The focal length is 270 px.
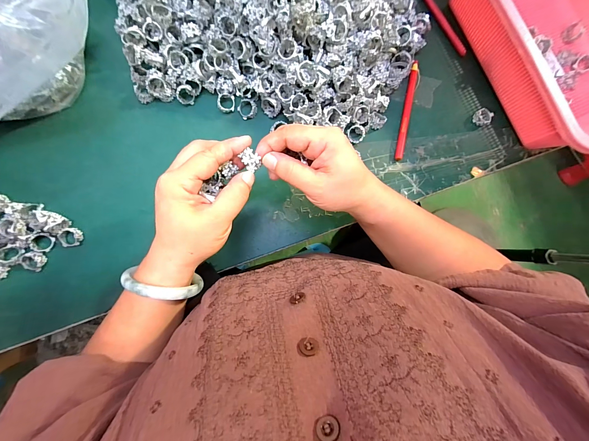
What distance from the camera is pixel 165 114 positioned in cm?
34.1

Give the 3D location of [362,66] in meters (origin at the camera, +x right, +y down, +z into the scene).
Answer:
(0.083, -0.189, 0.327)

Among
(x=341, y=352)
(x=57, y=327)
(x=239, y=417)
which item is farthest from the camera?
(x=57, y=327)

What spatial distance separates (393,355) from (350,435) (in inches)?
1.89

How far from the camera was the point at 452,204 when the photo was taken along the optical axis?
1.149 meters

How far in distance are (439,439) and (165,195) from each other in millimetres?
223

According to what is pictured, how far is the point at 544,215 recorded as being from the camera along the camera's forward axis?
1.173m

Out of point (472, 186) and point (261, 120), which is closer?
point (261, 120)

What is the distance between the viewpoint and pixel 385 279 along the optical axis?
8.32 inches

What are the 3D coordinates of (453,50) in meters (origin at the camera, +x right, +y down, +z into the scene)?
(0.225, -0.241, 0.376)

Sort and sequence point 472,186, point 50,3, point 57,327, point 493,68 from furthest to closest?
point 472,186
point 493,68
point 57,327
point 50,3

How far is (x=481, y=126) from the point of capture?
36.5cm

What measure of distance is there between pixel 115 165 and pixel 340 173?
11.13 inches

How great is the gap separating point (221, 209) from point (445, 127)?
1.077 feet

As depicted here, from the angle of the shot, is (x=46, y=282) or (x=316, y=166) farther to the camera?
(x=46, y=282)

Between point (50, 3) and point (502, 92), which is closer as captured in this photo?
point (50, 3)

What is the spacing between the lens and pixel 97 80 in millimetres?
338

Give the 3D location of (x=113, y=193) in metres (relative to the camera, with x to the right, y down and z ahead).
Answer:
(-0.223, -0.033, 0.329)

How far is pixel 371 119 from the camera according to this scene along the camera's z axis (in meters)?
0.346

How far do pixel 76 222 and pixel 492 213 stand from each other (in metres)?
1.363

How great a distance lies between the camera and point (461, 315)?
184mm

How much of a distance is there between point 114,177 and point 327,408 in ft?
1.110

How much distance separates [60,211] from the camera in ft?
1.039
